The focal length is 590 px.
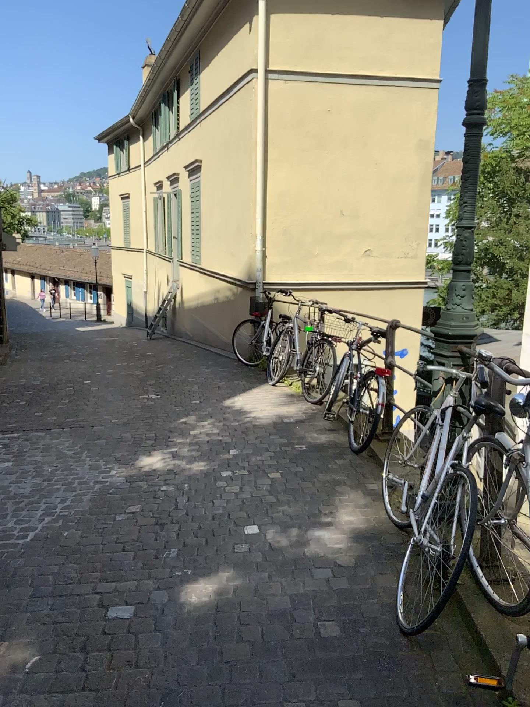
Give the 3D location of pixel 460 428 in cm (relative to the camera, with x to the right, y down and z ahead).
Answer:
(90, 35, 273)

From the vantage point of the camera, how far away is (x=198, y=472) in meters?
4.16

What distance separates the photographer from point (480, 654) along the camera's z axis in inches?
84.1

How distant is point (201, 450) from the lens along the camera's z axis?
4.69m

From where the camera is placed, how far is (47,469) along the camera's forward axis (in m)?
4.29

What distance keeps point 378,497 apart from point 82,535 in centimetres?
176

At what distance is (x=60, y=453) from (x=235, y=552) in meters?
2.26

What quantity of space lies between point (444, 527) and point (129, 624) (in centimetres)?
132

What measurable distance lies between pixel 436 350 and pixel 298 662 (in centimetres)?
174

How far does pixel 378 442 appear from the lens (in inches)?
188

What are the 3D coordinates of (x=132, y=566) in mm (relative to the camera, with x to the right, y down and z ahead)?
(-640, 1028, 2834)

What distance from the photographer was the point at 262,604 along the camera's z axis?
2479 millimetres

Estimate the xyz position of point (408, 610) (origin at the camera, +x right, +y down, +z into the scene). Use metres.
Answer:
(0.57, 1.03, 2.35)

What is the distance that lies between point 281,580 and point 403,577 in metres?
0.55

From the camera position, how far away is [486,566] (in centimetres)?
260

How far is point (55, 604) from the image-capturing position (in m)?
2.52

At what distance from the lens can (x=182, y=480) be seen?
3992mm
